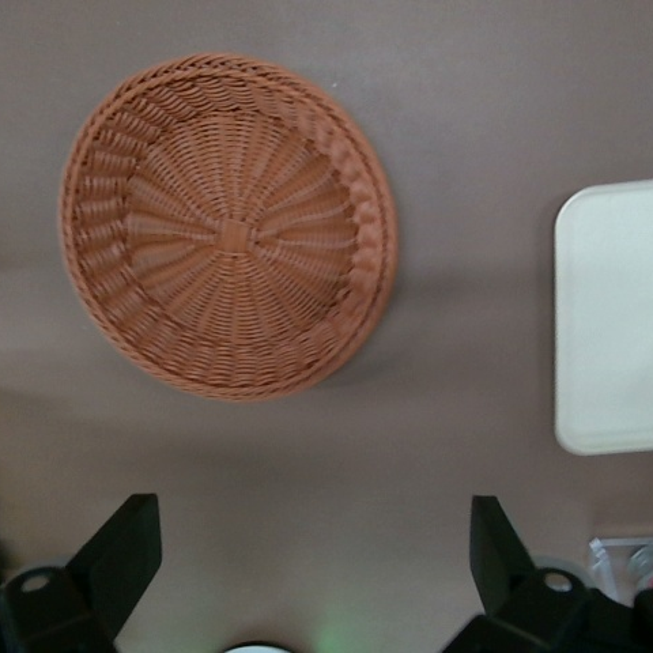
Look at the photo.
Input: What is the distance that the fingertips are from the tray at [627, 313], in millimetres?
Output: 442 millimetres.
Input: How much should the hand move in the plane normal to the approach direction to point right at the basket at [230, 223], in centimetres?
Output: Left: 10.3 centimetres and up: 9.8 centimetres.
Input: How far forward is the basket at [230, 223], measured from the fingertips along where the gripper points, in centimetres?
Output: 34.0 centimetres.
